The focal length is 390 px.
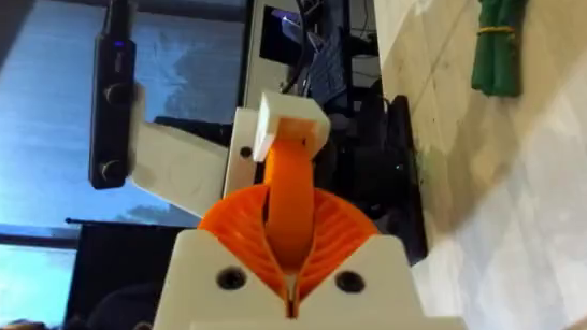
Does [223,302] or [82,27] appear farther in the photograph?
[82,27]

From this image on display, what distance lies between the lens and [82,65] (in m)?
2.115

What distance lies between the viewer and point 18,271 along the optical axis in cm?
176.8

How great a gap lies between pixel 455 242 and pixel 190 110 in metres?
1.984

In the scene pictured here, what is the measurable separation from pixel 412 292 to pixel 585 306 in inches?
5.74

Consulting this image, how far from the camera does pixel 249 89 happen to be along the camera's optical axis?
7.164ft

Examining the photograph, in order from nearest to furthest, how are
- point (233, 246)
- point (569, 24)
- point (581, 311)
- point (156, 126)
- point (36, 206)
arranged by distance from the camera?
point (233, 246)
point (581, 311)
point (569, 24)
point (156, 126)
point (36, 206)

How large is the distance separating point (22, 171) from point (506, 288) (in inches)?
87.07

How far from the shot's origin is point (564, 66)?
238 millimetres

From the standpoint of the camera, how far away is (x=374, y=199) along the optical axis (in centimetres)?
41.5

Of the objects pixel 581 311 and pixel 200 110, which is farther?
pixel 200 110

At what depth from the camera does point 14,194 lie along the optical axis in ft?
6.121

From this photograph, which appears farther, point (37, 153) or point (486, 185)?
point (37, 153)

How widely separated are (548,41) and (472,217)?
13.8 cm

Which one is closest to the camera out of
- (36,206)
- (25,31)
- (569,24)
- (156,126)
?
(569,24)

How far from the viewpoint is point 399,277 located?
0.438ft

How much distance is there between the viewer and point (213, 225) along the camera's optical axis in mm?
149

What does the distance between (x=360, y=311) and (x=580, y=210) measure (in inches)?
6.66

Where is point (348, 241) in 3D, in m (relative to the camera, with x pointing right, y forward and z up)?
(0.021, 0.148, -0.029)

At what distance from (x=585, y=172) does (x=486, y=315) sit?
0.131 m

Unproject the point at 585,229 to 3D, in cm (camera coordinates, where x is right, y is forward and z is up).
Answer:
(15.6, 21.5, -3.5)

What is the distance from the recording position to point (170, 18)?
7.587 ft

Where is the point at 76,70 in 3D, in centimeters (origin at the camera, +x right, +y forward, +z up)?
(-118.1, 210.2, 51.6)
